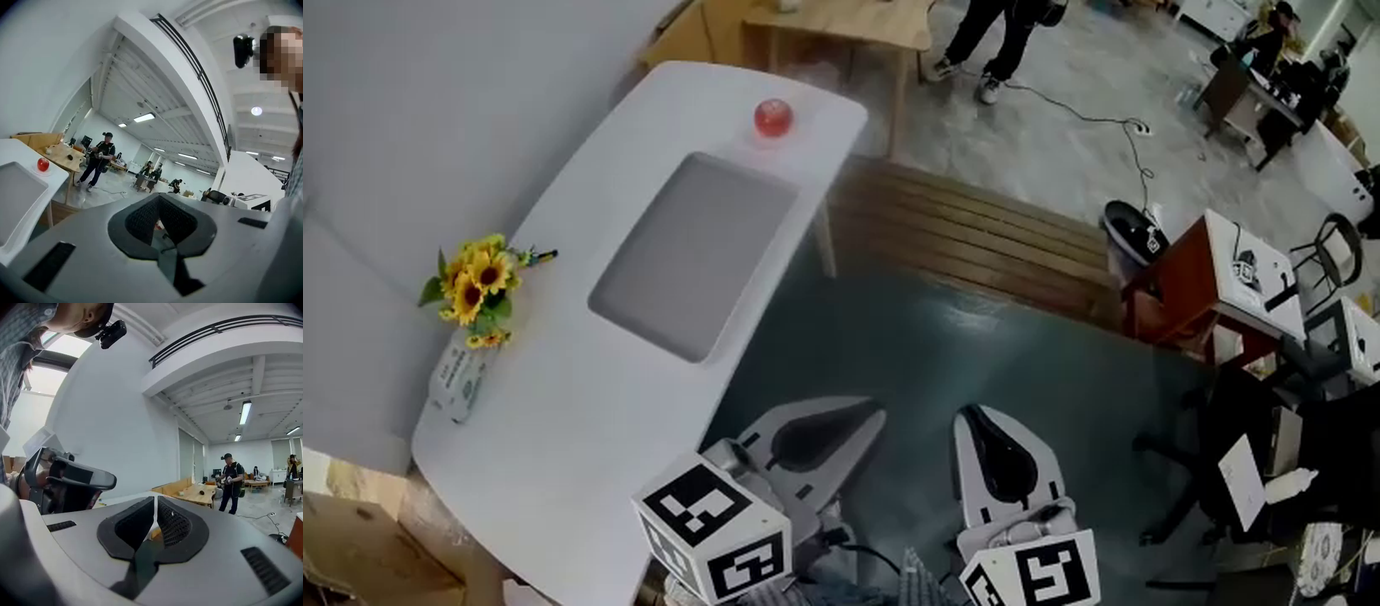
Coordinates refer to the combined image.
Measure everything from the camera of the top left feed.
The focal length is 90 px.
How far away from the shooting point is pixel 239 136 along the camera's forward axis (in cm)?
318.4

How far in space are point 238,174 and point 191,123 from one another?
3.773m

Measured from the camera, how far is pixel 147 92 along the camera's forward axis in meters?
1.953

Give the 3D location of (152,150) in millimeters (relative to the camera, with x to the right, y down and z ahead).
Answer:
(55, -56, 5543)

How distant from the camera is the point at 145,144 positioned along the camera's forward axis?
556.6 centimetres

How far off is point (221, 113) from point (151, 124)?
267.8 centimetres

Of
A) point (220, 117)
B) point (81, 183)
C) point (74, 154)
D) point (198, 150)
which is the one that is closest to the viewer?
point (74, 154)

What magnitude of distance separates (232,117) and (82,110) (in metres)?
6.024

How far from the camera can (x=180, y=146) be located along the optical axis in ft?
14.003

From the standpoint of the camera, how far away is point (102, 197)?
6.869 feet

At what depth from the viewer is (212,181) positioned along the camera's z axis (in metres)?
4.646

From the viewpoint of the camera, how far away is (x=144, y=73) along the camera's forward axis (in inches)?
56.86

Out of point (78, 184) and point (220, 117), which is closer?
point (78, 184)

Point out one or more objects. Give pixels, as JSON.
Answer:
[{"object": "small pale plate", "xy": [45, 173]}]

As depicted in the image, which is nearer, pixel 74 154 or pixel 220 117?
pixel 74 154

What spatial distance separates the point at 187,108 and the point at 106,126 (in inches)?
177.32

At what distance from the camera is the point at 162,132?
3808 millimetres

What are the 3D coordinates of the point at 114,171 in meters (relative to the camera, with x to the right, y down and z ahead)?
(-2.151, 1.133, 4.873)
